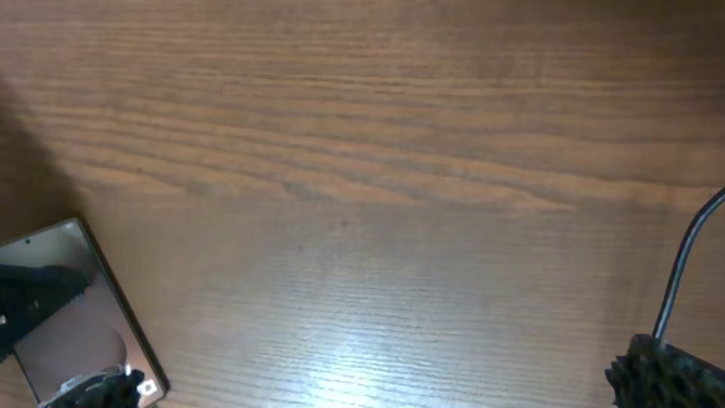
Q: how far away is the surface at (425, 134) from the camera in this shot
Measure in centimetres. Answer in a sentence.
A: It's about 34.9 cm away.
Q: How far is the surface at (505, 22) from me, looking through this camera? Measure in centimetres. Tell me briefly.
A: Roughly 34.1 cm.
Q: Estimate the camera's range to the surface at (392, 238). Measure in centimetres. Tell me briefly.
A: Close to 35.1 cm.
Q: Could you estimate how far the surface at (109, 98) is from the camera? Measure in centimetres. Tell me briefly.
A: Maybe 39.2 cm.
